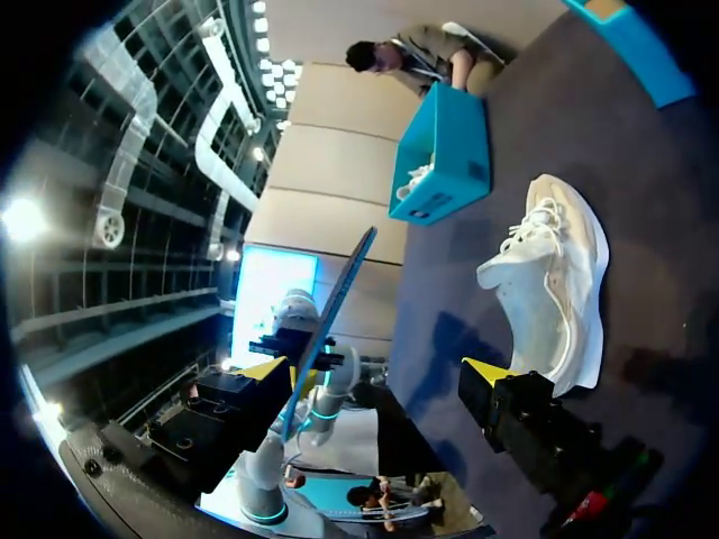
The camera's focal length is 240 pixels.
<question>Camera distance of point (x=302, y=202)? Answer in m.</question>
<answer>2.11</answer>
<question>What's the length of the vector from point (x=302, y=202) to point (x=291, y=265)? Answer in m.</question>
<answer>0.67</answer>
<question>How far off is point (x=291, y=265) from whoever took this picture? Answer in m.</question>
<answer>1.84</answer>
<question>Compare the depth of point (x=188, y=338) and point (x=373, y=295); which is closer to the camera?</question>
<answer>point (x=373, y=295)</answer>
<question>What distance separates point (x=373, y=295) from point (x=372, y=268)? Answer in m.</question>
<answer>0.25</answer>
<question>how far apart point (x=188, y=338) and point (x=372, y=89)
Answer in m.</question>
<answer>7.19</answer>
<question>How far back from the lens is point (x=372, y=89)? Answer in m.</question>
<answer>2.02</answer>
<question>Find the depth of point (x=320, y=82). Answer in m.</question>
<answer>1.92</answer>
